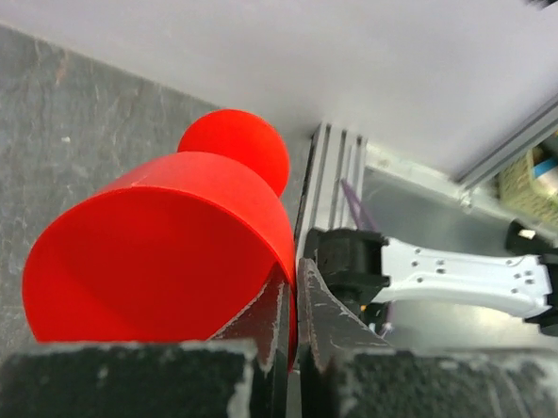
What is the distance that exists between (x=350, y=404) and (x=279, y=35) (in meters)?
0.607

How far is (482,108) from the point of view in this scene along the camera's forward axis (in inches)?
24.30

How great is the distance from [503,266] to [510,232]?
34.9 cm

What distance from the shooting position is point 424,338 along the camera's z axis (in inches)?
22.50

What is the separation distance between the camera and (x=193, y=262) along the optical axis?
0.511 feet

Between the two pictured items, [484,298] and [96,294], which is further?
[484,298]

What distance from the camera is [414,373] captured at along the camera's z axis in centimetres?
3.1

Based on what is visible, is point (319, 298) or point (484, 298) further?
point (484, 298)

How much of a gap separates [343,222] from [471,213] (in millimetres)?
278

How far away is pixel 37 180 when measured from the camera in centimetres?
51.1

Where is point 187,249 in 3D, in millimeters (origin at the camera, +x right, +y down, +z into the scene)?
(-34, 15, 154)

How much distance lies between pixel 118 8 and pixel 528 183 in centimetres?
72.2

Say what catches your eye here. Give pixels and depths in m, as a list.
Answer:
- red bowl (161,252): 0.153 m

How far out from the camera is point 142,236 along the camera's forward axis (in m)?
0.149

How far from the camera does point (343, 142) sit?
0.703 metres

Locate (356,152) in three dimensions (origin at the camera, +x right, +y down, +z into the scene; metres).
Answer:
(0.135, -0.099, 0.700)

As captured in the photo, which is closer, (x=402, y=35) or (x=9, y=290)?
(x=9, y=290)

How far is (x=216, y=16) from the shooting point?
574mm
